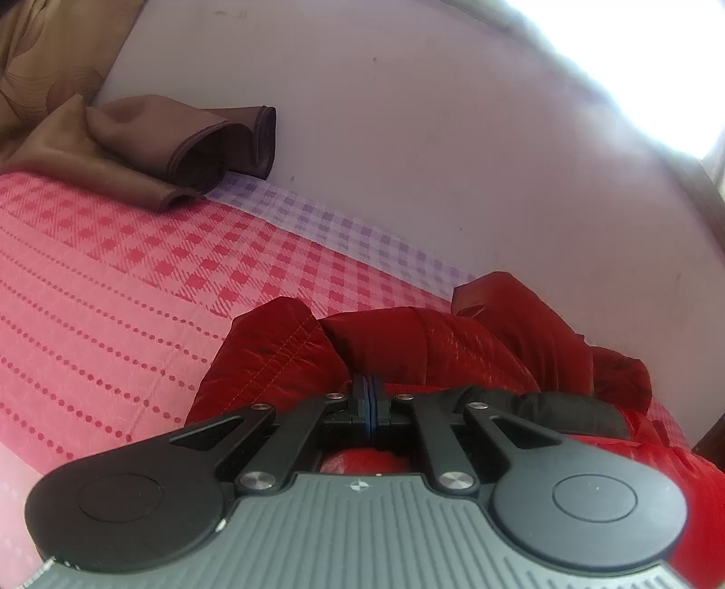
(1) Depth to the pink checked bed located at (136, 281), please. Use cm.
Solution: 18.4 cm or so.
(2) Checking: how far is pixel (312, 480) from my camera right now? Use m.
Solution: Roughly 0.060 m.
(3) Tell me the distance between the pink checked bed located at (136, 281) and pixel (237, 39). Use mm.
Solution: Somewhere around 396 mm.
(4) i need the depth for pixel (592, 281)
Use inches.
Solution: 18.1 in.
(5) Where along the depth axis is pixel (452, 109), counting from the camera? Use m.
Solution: The depth is 0.381 m.
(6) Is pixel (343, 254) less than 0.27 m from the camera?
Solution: no
